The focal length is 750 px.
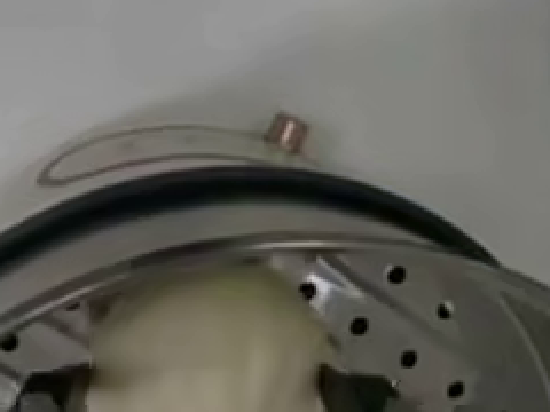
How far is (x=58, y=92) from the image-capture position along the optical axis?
0.363 meters

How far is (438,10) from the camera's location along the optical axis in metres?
0.411

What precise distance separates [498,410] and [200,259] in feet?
0.468

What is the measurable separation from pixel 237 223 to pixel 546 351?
12.5 centimetres

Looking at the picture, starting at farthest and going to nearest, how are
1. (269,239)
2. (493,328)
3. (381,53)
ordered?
(381,53), (493,328), (269,239)

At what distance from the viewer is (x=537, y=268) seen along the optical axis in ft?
1.532

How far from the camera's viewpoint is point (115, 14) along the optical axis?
14.28 inches

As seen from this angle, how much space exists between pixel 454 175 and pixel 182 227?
243 millimetres

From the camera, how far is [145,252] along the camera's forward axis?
215 millimetres

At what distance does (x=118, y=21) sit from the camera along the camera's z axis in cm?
36.4

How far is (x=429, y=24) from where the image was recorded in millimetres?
412

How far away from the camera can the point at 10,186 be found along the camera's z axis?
0.367m

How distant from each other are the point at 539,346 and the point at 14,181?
24.9 cm

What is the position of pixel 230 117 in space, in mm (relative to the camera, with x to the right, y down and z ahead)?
(-25, -46, 392)

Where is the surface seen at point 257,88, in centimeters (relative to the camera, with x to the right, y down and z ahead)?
(-1.0, -6.1, 39.3)

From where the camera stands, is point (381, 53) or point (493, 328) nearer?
point (493, 328)

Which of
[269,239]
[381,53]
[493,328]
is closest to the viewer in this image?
[269,239]

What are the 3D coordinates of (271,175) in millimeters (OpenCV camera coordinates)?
(-2, -9, 222)

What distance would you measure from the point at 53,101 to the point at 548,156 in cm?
27.9

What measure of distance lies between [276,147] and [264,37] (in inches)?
2.24

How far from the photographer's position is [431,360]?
0.933 ft

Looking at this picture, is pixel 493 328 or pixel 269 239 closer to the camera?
pixel 269 239
